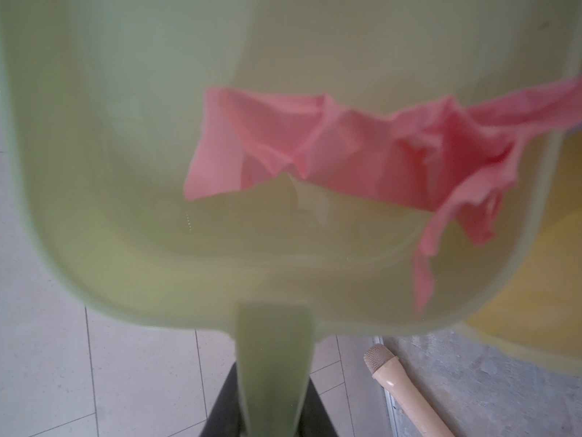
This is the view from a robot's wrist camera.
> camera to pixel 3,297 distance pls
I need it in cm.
24.2 centimetres
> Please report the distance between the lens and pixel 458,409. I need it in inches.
13.4 inches
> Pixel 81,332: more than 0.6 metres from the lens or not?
no
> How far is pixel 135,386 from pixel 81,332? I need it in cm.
9.7 centimetres
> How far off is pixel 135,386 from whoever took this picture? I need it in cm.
29.0 centimetres
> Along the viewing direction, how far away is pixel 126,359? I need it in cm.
29.2 centimetres
